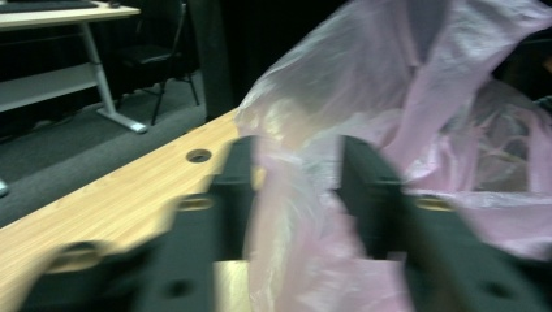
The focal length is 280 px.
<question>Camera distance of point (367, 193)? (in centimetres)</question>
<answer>~8.2 centimetres</answer>
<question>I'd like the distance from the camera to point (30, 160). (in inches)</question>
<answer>~62.1 inches</answer>
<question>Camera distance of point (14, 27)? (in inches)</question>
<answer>~47.0 inches</answer>
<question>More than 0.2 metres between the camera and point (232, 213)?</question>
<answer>nope</answer>
